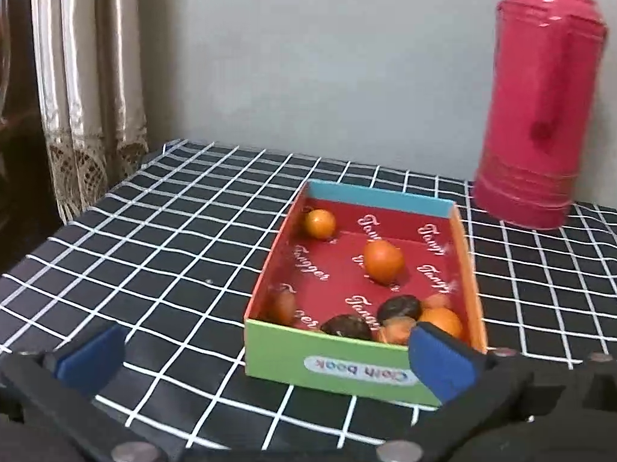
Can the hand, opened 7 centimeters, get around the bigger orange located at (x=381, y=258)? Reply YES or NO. YES
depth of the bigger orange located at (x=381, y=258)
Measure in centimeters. 39.6
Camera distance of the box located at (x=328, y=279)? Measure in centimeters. 41.2
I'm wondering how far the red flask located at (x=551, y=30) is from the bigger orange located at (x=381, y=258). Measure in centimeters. 31.5
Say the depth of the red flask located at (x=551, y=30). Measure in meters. 0.384
